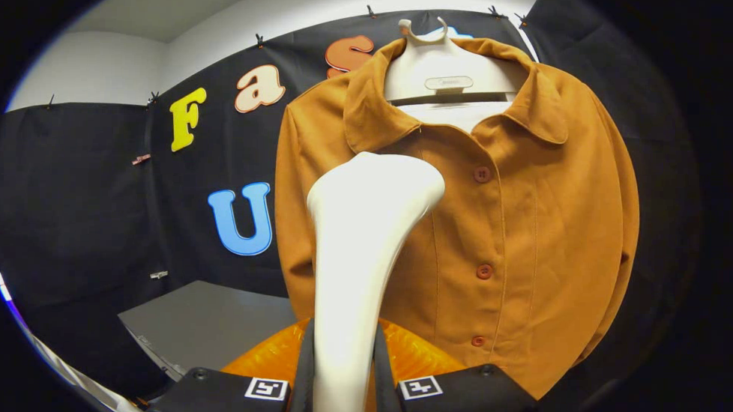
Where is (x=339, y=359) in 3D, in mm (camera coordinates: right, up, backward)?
(-11, -86, -98)

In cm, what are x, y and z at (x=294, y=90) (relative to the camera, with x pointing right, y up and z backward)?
(-25.5, 49.3, -78.2)

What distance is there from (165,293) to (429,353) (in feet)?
4.977

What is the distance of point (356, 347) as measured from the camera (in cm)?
10.2

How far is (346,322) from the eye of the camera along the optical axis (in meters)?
0.109

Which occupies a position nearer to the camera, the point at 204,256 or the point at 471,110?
the point at 471,110

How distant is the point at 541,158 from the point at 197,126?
3.956 feet

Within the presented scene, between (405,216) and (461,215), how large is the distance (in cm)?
10.2

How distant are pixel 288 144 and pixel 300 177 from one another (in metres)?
0.053

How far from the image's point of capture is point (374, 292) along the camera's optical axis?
120mm

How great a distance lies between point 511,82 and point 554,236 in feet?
0.602

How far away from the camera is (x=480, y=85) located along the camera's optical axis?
0.206 meters

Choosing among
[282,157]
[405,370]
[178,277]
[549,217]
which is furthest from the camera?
[178,277]

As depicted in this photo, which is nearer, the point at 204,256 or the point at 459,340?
the point at 459,340

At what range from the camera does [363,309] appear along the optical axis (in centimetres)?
11.4

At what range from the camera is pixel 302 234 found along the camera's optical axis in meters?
0.267

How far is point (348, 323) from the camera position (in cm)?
10.9

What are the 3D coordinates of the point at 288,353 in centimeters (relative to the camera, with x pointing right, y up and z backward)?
(-3.4, -7.7, -8.7)

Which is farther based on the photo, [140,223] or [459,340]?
[140,223]

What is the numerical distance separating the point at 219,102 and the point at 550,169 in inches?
44.78

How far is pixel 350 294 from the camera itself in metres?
0.116

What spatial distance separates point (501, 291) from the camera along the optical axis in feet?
0.655

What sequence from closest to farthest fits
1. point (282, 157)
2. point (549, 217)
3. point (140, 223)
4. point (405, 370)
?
1. point (405, 370)
2. point (549, 217)
3. point (282, 157)
4. point (140, 223)
